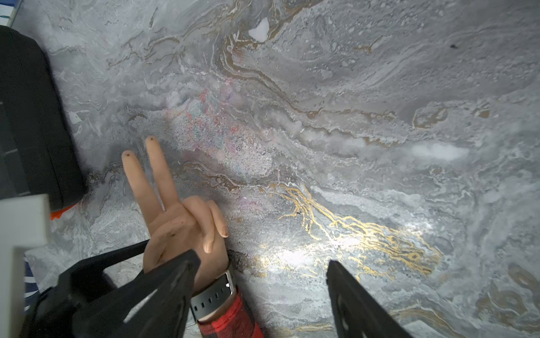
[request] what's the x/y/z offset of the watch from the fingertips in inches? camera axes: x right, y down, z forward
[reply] (-2.1, 3.1, 4.0)
